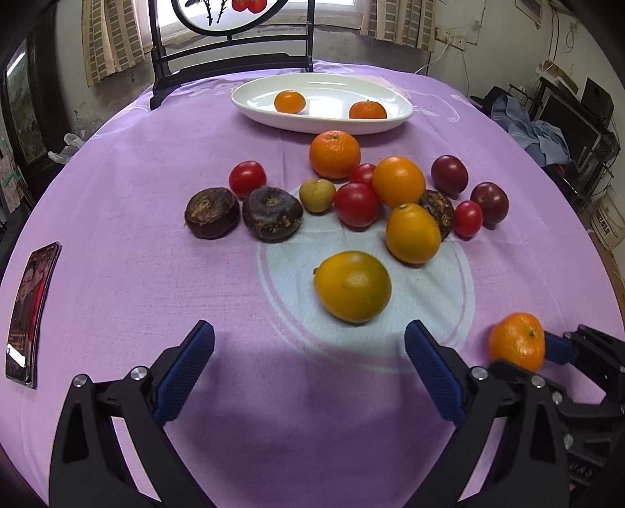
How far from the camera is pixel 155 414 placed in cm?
5.2

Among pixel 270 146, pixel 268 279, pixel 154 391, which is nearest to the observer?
pixel 154 391

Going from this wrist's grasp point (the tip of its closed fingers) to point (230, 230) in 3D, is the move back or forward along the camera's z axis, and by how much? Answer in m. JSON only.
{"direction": "forward", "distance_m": 0.040}

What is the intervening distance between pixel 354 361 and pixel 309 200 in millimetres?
113

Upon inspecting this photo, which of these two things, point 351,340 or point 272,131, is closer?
point 351,340

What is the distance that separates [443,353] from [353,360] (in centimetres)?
5.4

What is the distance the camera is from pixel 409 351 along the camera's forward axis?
106mm

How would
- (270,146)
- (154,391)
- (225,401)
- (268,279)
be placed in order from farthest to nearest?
(270,146) → (268,279) → (225,401) → (154,391)

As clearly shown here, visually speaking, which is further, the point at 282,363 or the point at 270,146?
the point at 270,146

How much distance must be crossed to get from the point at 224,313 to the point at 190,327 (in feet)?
0.077

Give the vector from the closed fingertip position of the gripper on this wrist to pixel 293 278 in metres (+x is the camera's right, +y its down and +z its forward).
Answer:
(-0.009, -0.022, 0.018)

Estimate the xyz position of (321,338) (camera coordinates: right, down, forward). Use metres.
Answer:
(0.007, 0.045, 0.127)

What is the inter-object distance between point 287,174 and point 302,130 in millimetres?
65

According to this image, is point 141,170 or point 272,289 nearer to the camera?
point 272,289

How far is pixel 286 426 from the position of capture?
99 mm

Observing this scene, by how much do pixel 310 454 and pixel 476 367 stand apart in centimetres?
8.7

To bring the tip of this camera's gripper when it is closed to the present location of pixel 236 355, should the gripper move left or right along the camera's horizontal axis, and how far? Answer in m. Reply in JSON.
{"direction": "left", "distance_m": 0.040}

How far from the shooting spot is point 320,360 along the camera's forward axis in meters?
0.120

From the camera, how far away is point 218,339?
124mm

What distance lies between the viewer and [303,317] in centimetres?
13.4

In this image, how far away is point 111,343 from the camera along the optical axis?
0.113 m

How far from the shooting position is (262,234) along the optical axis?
6.10 inches

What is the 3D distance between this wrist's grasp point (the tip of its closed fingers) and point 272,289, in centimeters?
3.0

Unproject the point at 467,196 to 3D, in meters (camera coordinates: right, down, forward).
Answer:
(0.169, -0.065, 0.209)

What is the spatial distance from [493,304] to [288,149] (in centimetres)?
23.9

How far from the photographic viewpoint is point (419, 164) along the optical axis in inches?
9.23

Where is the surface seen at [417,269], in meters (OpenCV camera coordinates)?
(0.075, 0.008, 0.154)
